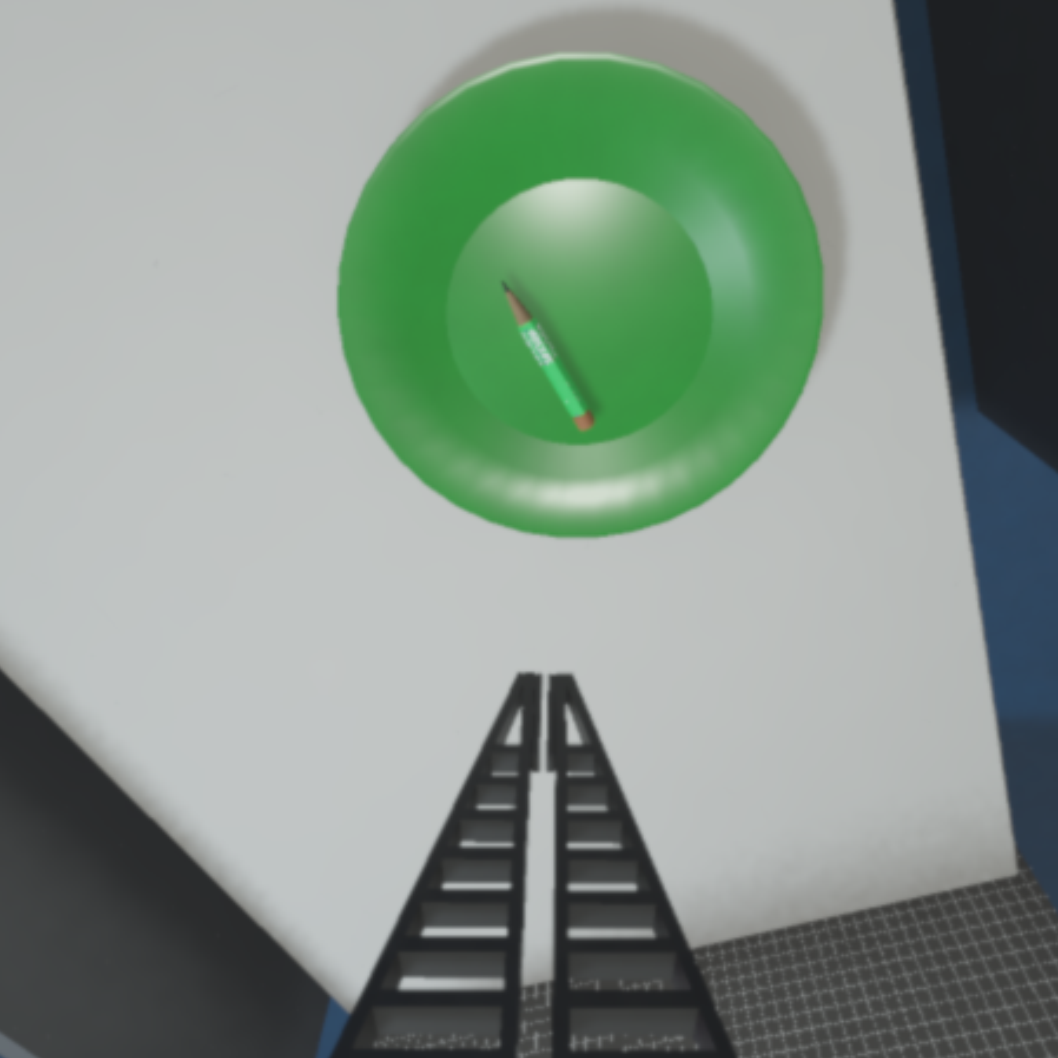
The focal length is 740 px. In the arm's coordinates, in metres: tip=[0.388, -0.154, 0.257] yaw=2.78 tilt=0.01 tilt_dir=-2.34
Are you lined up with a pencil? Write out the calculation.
Pencil: at (550, 361)
Where the gripper would land: (552, 336)
Error right in the image ≈ -0.001 m
Error up in the image ≈ -0.011 m
Image right, in the arm's axes = (cos(yaw), sin(yaw)) = (cos(2.78), sin(2.78)) = (-0.935, 0.354)
Image up, in the arm's axes = (-sin(yaw), cos(yaw)) = (-0.354, -0.935)
Move = error right * image right + error up * image up = -0.001 * (-0.935, 0.354) + (-0.011) * (-0.354, -0.935) = (0.005, 0.010) m
New position = tip + move = (0.388, -0.154) + (0.005, 0.010) = (0.393, -0.144) m
Distance to move = sqrt(0.005^2 + 0.010^2) = 0.011 m
Lined up (within 0.02 m)? 0.011 < 0.02, so yes
